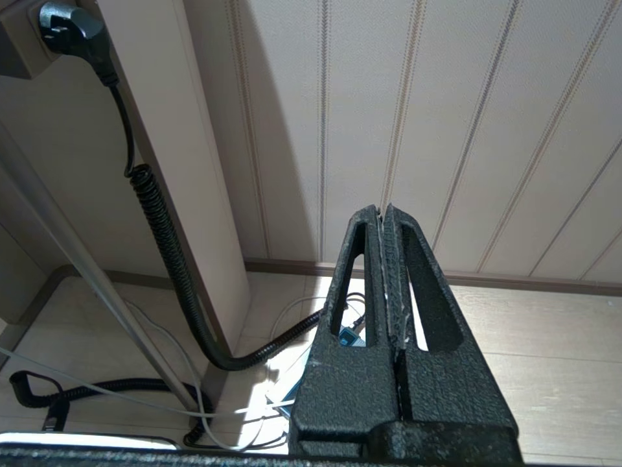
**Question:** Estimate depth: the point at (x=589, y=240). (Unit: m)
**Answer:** approximately 0.735m

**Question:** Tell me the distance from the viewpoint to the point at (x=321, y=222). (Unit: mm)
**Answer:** approximately 869mm

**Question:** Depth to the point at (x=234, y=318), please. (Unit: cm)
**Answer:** approximately 85.5cm

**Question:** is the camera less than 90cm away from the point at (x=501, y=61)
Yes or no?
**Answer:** yes

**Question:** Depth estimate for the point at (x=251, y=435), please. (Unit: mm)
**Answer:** approximately 784mm

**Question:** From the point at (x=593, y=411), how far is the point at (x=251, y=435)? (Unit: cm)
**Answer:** approximately 65.4cm

